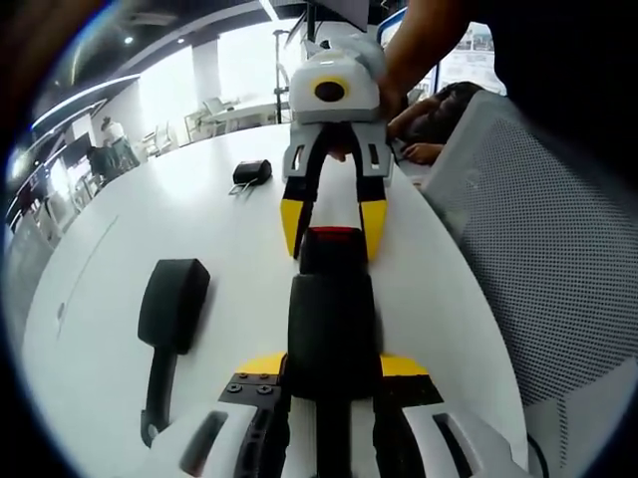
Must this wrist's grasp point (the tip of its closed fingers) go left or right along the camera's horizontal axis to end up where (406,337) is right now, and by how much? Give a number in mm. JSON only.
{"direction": "right", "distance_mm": 50}

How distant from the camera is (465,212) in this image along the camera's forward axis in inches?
8.04

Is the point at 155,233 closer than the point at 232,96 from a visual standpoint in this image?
Yes

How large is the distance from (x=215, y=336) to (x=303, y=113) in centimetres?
19.1

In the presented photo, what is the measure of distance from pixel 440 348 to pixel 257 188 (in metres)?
0.274

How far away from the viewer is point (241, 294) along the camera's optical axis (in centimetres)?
15.4

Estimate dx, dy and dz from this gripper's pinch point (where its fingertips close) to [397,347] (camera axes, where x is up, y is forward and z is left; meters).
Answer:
(-0.004, 0.011, -0.042)

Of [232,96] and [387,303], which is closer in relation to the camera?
[387,303]

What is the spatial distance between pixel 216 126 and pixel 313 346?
7.924 feet

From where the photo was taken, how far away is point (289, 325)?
0.339 ft

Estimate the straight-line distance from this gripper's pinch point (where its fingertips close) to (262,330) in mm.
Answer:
53

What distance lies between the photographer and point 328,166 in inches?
12.24

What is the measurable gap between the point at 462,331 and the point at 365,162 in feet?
0.515

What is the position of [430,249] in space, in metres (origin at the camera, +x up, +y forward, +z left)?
(0.004, 0.187, -0.098)

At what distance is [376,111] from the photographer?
145 mm

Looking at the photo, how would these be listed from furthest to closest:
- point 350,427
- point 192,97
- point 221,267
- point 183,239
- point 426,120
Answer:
point 192,97 > point 426,120 > point 183,239 > point 221,267 > point 350,427

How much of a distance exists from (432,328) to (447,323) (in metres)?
0.014

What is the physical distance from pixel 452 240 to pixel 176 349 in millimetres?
266

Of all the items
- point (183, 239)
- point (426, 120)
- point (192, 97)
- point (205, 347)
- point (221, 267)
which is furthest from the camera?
point (192, 97)

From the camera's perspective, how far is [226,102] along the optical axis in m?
2.766

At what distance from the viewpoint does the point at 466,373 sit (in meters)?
0.106

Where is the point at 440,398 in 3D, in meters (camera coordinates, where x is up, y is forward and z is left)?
(-0.058, 0.061, -0.044)

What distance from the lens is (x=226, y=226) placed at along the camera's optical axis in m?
0.212

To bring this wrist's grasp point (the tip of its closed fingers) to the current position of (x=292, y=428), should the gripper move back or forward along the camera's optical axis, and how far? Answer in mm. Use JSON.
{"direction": "back", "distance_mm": 26}

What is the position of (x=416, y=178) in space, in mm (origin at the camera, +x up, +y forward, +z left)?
(245, 615, -286)

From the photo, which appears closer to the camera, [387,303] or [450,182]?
[387,303]

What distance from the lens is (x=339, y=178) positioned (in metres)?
0.280
